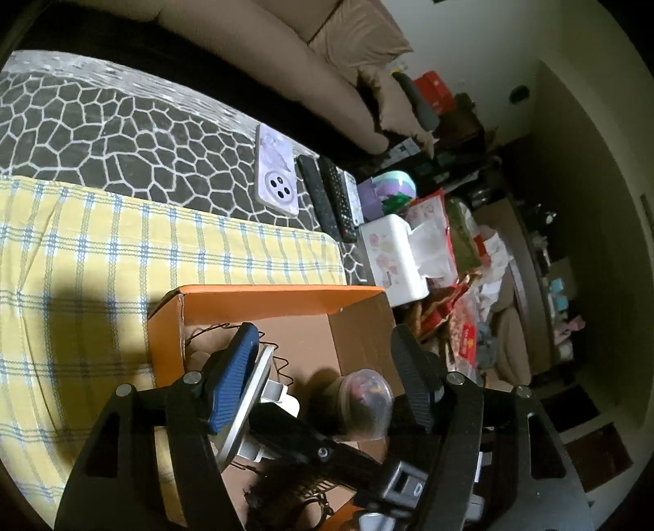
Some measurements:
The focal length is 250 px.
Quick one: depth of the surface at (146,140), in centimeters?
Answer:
19.4 cm
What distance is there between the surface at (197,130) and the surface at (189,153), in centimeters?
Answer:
4.4 cm
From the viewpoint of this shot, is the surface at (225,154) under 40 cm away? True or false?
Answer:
true
